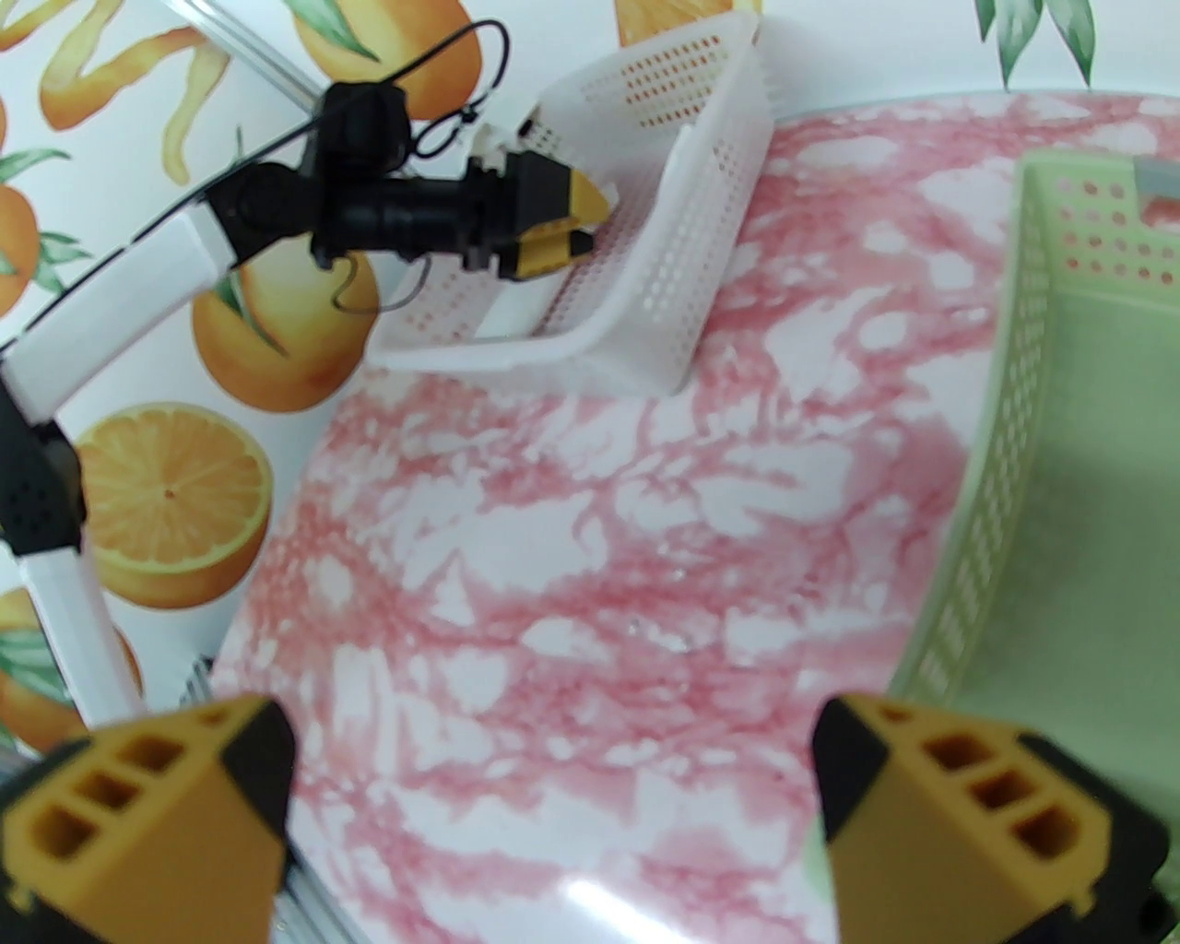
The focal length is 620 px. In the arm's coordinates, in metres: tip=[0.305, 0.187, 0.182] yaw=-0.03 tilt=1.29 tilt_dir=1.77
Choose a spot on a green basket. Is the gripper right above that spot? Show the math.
Green basket: pixel (1051, 614)
Spot straight below the gripper: (835, 800)
Error right in the picture ≈ 0.109 m
Error up in the picture ≈ 0.040 m
Picture right, in the arm's axes = (cos(yaw), sin(yaw)) = (cos(-0.03), sin(-0.03)) = (1.000, -0.030)
Picture up, in the arm's axes = (-sin(yaw), cos(yaw)) = (0.030, 1.000)
Move = error right * picture right + error up * picture up = 0.109 * (1.000, -0.030) + 0.040 * (0.030, 1.000) = (0.110, 0.037) m
Goal = tip + move = (0.305, 0.187) + (0.110, 0.037) = (0.415, 0.224) m
Distance to move = sqrt(0.110^2 + 0.037^2) = 0.116 m
Lined up (within 0.02 m)? 0.116 >= 0.02, so no
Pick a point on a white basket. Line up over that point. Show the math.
White basket: pixel (620, 329)
Spot straight below the gripper: (835, 800)
Error right in the picture ≈ -0.026 m
Error up in the picture ≈ 0.214 m
Picture right, in the arm's axes = (cos(yaw), sin(yaw)) = (cos(-0.03), sin(-0.03)) = (1.000, -0.030)
Picture up, in the arm's axes = (-sin(yaw), cos(yaw)) = (0.030, 1.000)
Move = error right * picture right + error up * picture up = -0.026 * (1.000, -0.030) + 0.214 * (0.030, 1.000) = (-0.020, 0.215) m
Goal = tip + move = (0.305, 0.187) + (-0.020, 0.215) = (0.285, 0.402) m
Distance to move = sqrt((-0.020)^2 + 0.215^2) = 0.216 m
Lined up before the move (within 0.02 m)? 0.216 >= 0.02, so no
